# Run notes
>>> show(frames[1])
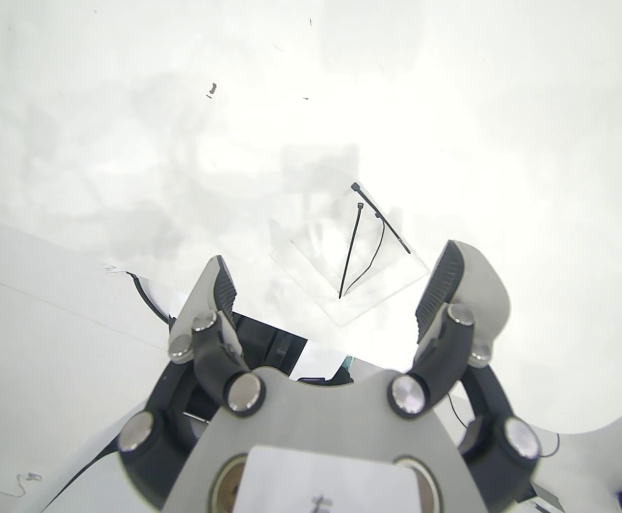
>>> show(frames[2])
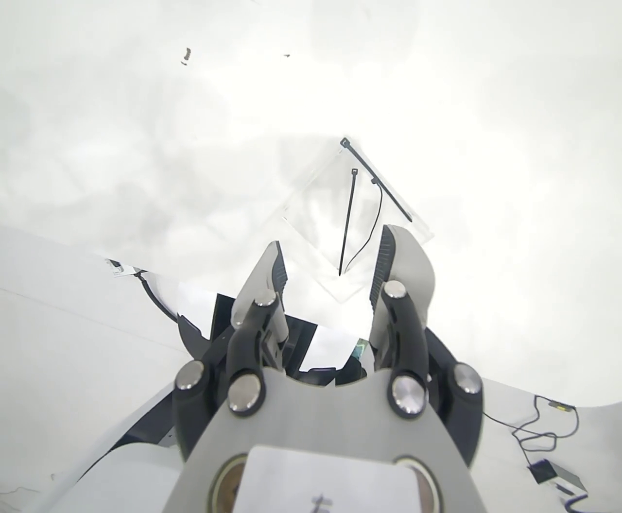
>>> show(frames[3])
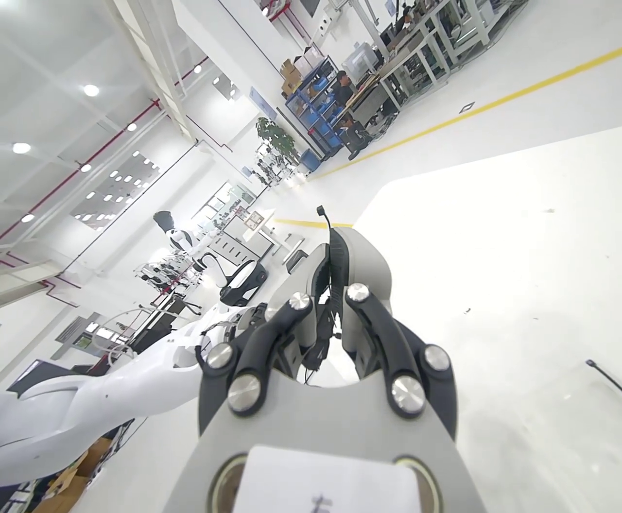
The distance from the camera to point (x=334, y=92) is 420.7 cm.
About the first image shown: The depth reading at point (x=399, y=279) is 21.9 cm.
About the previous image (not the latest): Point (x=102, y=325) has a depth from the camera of 119.6 cm.
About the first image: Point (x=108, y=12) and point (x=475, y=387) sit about 32.7 cm from each other.
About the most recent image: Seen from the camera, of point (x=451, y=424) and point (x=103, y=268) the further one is point (x=103, y=268).
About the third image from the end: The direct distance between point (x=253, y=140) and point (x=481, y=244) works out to 22.4 cm.
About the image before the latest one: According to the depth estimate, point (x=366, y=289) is 22.5 cm from the camera.
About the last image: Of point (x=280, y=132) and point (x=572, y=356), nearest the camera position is point (x=572, y=356).
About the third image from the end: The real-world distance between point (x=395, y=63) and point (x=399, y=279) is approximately 18.1 cm.
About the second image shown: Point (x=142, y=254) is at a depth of 23.3 cm.
